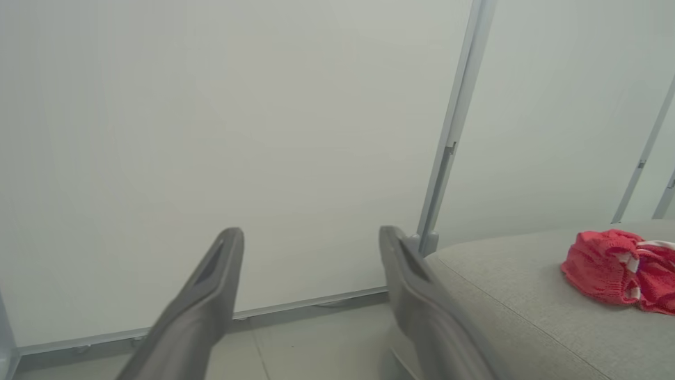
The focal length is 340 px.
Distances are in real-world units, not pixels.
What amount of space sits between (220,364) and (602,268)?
711 millimetres

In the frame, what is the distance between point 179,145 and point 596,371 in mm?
676

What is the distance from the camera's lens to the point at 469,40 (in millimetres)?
840

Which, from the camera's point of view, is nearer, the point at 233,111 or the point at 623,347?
the point at 623,347

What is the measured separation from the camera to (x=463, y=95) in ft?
2.92

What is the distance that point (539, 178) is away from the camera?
1.16 meters

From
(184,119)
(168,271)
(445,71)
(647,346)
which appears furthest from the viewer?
(445,71)

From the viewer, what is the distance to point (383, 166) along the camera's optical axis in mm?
843

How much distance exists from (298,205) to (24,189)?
1.596 ft

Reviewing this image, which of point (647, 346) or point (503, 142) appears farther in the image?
point (503, 142)

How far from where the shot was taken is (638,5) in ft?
3.48

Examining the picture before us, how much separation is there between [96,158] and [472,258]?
66.3 centimetres

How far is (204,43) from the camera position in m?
0.55

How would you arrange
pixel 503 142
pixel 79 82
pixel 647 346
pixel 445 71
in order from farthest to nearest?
pixel 503 142 → pixel 445 71 → pixel 79 82 → pixel 647 346

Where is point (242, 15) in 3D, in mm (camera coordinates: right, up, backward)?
(-160, 295, -565)

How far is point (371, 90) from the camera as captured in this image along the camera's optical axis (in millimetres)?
749

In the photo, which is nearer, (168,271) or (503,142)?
(168,271)

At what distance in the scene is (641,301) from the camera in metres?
0.48

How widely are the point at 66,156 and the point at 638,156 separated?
6.092ft

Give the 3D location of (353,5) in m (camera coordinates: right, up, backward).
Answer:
(0.031, 0.354, -0.656)

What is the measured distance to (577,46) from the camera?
1.00 metres

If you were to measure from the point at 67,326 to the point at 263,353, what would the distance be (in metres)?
0.40

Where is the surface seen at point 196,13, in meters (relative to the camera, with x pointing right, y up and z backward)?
(-0.226, 0.284, -0.530)
